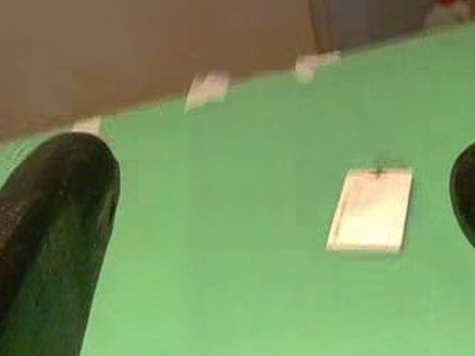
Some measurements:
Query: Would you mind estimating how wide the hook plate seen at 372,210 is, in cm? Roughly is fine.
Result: 5 centimeters
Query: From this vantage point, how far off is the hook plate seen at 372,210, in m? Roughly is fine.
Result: 0.38 meters
